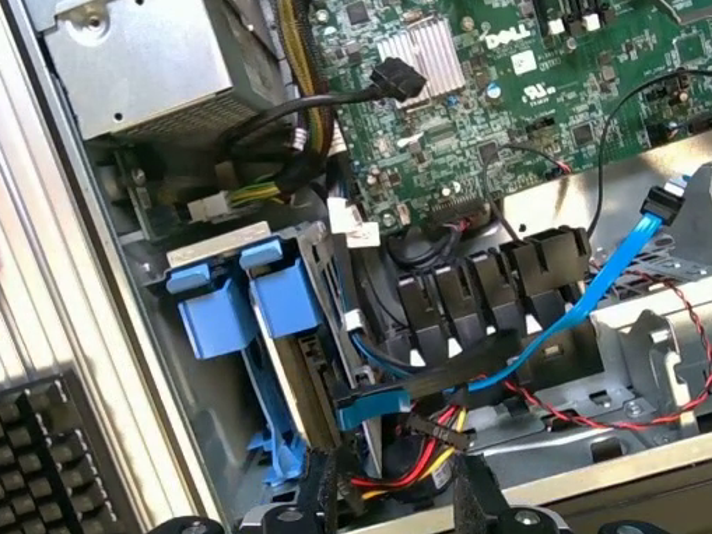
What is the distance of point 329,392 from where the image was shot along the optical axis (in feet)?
0.78

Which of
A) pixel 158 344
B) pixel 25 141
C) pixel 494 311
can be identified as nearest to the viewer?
pixel 158 344

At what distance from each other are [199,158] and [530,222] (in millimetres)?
217

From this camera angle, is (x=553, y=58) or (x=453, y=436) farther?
(x=553, y=58)

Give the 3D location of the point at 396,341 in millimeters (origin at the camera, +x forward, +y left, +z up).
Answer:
(291, -21, -39)

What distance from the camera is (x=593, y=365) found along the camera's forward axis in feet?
0.92

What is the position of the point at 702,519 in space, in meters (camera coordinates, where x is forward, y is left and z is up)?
(0.220, -0.139, -0.101)

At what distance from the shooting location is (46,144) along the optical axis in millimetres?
384

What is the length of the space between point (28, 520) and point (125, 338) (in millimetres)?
143

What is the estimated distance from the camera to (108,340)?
1.322 ft

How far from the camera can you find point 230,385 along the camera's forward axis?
28.2cm

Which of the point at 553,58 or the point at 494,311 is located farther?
the point at 553,58

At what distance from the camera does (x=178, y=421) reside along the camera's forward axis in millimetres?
222

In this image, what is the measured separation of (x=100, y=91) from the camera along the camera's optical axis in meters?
0.21

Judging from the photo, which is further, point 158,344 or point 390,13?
point 390,13

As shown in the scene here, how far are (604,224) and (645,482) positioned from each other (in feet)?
0.62

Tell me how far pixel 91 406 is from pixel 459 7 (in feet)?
1.24

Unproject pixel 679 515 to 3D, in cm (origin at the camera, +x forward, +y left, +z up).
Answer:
(22.0, -12.9, -9.9)

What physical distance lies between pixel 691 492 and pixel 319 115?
9.11 inches

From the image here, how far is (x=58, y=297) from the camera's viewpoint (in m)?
0.41

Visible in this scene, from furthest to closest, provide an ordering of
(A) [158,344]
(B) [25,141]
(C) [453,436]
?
(B) [25,141] > (A) [158,344] > (C) [453,436]

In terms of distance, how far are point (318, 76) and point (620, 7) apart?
20.0cm

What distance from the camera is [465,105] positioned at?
1.125ft
